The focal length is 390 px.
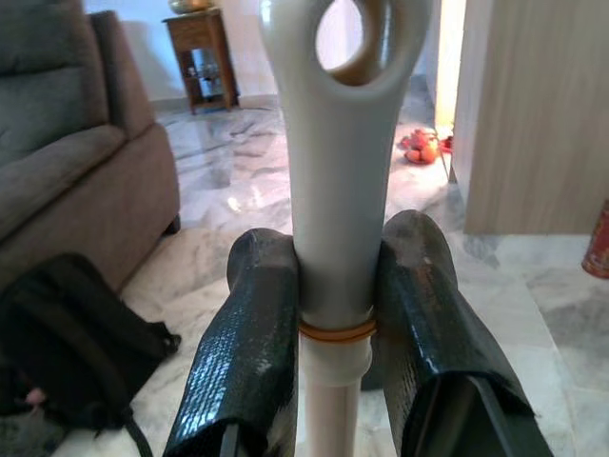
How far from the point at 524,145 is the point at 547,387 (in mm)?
684

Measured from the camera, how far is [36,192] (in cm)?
92.6

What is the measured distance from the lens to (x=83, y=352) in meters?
0.920

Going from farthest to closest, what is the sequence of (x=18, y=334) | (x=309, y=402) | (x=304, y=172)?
(x=18, y=334), (x=309, y=402), (x=304, y=172)

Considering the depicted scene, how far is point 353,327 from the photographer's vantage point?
0.093 m

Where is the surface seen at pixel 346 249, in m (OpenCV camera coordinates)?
(0.008, 0.005, 0.080)

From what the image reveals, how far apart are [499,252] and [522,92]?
50.8 cm

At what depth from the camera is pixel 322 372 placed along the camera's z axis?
0.103 meters

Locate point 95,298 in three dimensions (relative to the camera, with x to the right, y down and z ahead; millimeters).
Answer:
(-541, 182, 985)

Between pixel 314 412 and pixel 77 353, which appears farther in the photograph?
pixel 77 353

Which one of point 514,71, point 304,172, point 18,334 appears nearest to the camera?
point 304,172

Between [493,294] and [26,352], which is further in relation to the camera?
[493,294]

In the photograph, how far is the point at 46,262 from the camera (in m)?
0.937

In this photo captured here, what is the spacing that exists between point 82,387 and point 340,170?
1.081 m

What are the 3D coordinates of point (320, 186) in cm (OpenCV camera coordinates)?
(0.2, -0.8, 7.4)

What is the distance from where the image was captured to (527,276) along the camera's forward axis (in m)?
1.187

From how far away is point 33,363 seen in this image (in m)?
0.867

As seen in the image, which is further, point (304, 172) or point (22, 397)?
point (22, 397)

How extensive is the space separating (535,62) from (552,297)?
652mm

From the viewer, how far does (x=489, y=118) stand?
3.750ft

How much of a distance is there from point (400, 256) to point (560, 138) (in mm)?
1301

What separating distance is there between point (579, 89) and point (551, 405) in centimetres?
81.5

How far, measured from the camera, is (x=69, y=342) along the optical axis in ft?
2.965
